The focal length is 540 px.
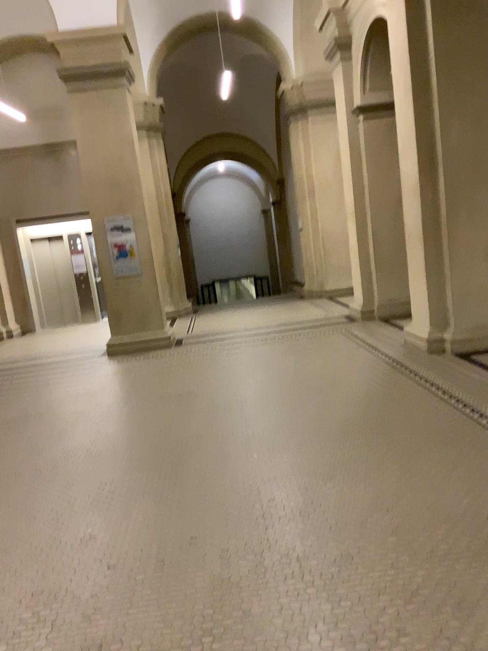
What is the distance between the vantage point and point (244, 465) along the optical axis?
3.48 metres

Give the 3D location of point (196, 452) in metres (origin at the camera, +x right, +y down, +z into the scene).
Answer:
(-0.33, 0.94, 3.78)

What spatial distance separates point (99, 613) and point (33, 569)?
1.87 ft

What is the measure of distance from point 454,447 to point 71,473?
8.30ft

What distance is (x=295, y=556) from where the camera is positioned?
244 cm

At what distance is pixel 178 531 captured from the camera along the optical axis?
2.78 metres

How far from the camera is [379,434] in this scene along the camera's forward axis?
364cm

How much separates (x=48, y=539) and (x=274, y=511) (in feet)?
4.00

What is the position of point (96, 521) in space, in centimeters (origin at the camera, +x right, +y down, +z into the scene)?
(-81, 113, 300)

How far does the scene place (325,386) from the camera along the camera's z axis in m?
4.83

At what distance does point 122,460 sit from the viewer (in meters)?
3.81

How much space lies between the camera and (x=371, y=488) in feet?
9.69

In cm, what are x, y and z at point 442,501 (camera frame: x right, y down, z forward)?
(101, 93, 274)

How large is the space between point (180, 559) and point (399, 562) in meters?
0.99

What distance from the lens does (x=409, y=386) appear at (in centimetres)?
452

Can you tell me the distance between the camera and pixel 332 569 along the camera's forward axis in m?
2.31
